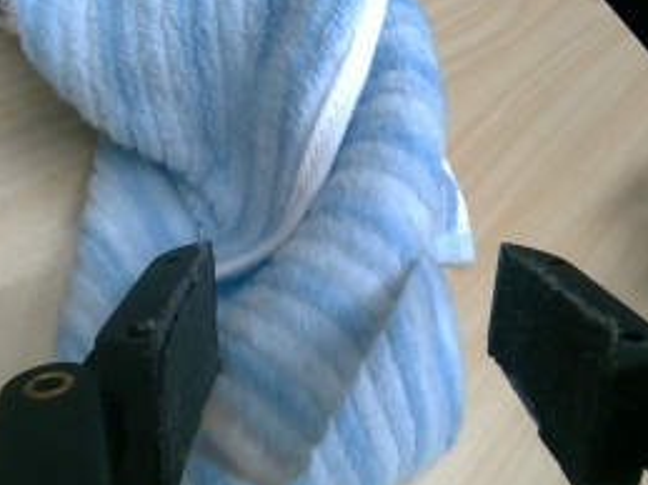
which is nearer, point 476,411 or point 624,171
Answer: point 476,411
Using depth, how far is point 193,233 from point 181,123, in cm?
Answer: 3.4
Need the closer of point 53,106 and the towel at 276,113 to the camera.
Answer: towel at 276,113
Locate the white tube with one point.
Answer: not visible
